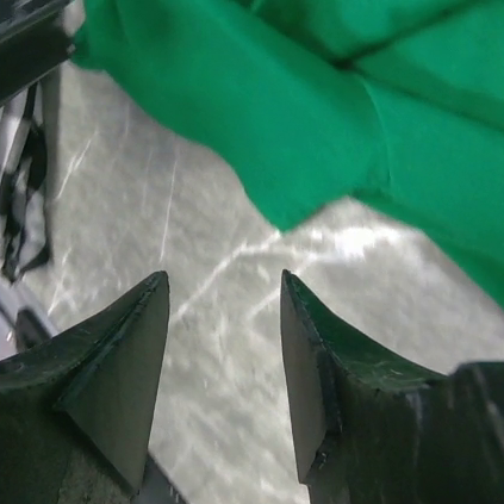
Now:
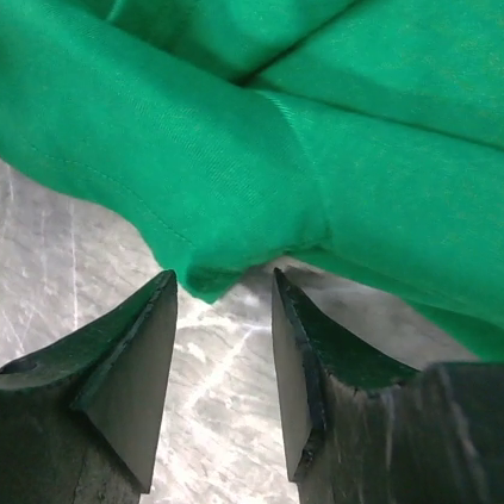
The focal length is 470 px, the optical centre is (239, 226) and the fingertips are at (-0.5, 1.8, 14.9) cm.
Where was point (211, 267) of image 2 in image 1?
[293, 202]
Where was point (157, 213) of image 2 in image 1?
[257, 157]
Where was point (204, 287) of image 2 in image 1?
[281, 219]
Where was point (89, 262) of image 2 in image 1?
[185, 194]
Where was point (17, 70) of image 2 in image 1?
[171, 40]
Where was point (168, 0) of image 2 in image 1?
out of view
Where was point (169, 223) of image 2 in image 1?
[265, 165]
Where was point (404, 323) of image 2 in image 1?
[432, 261]
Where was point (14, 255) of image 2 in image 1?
[119, 182]
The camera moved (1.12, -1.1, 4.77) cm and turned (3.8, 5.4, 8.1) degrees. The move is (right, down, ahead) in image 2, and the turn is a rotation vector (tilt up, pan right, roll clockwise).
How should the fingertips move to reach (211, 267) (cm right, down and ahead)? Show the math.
Match in image 1: (293, 202)
Lens distortion: small
Without the rotation = (293, 202) rotated by (-3.8, -5.4, -8.1) degrees = (247, 229)
Parallax in y = 229 - 267 = -38 px
Pixels from centre = 229 - 226 = 3 px
Depth = (focal length × move down - pixels from centre × move ahead) / parallax = (470 × (-1.1) - 3 × 4.77) / (-38) = (-517 - 14.31) / (-38) = -531.31 / (-38) = 14.0 cm
Right of the camera = (x - centre x) × depth / focal length = (211 - 239) × 14.0 / 470 = -0.8 cm
Down from the camera = (y - centre y) × depth / focal length = (267 - 226) × 14.0 / 470 = 1.2 cm
From the fingertips = (right, down, depth) - fingertips = (-0.8, 1.2, 14.0) - (-0.5, 1.8, 14.9) = (-0.3, -0.6, -0.9) cm
Would closing now pinch that exact spot? maybe
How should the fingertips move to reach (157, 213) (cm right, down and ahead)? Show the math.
Match in image 1: (257, 157)
Lens distortion: small
Without the rotation = (257, 157) rotated by (-3.8, -5.4, -8.1) degrees = (205, 190)
Parallax in x = 205 - 157 = 48 px
Pixels from centre = 205 - 239 = -34 px
Depth = (focal length × move right - pixels from centre × move ahead) / parallax = (470 × 1.12 - (-34) × 4.77) / 48 = (526.4 - (-162.18)) / 48 = 688.58 / 48 = 14.3 cm
Right of the camera = (x - centre x) × depth / focal length = (157 - 239) × 14.3 / 470 = -2.5 cm
Down from the camera = (y - centre y) × depth / focal length = (213 - 226) × 14.3 / 470 = -0.4 cm
From the fingertips = (right, down, depth) - fingertips = (-2.5, -0.4, 14.3) - (-0.5, 1.8, 14.9) = (-2.0, -2.2, -0.6) cm
Would closing now pinch that exact spot? no
